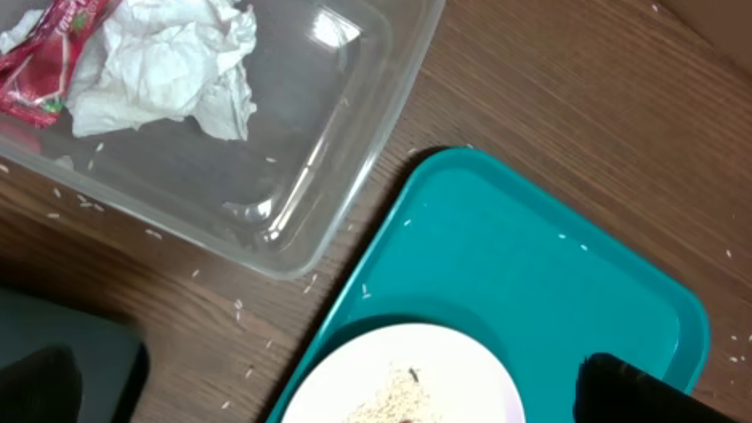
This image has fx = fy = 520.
Determine whether the white round plate @ column 462, row 374 is within 20 inches of the end-effector fingertips. -> yes
If the gripper were to line up with the red wrapper @ column 20, row 84, would it shift left or right? Answer in a sentence. -> To reach the red wrapper @ column 20, row 84, the hand has to go left.
The red wrapper @ column 20, row 84 — how far ahead of the fingertips along the approach axis? Measure in inches. A rough figure will do. Answer in a sentence. -> In the pointing direction, the distance still to close between the jaws and the red wrapper @ column 20, row 84 is 9 inches.
